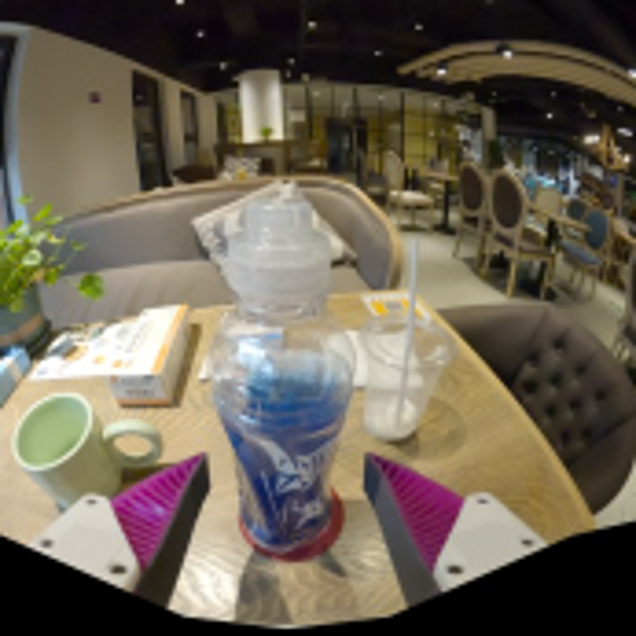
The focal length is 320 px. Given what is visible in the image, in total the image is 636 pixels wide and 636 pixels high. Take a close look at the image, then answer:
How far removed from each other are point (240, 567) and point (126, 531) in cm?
16.6

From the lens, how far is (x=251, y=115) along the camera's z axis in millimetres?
4103

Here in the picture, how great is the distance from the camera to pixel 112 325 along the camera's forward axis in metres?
0.486

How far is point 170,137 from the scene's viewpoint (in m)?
3.570

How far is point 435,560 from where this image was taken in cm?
6.4

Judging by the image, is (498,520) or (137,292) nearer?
(498,520)

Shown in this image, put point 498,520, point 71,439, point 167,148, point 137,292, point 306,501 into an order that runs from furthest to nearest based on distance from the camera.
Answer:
point 167,148 → point 137,292 → point 71,439 → point 306,501 → point 498,520

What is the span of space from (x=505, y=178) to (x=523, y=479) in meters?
2.110

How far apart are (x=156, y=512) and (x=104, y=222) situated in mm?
1870

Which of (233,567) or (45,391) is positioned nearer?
(233,567)

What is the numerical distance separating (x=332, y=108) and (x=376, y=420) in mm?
6102

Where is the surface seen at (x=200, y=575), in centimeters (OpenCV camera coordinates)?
(-8.4, 19.4, 17.1)

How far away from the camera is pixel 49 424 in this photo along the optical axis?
22.1 centimetres

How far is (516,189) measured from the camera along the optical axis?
5.347 feet

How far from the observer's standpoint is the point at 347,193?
4.062 feet

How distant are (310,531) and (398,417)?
129 millimetres

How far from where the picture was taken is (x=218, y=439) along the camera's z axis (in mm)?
295

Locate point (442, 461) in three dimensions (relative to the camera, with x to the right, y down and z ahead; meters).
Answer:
(0.119, 0.130, 0.260)

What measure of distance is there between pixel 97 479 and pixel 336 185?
1346mm

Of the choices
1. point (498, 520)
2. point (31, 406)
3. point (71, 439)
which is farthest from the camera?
point (31, 406)

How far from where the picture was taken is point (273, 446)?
4.45 inches

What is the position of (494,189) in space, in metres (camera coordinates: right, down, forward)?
(1.243, -0.903, 1.850)
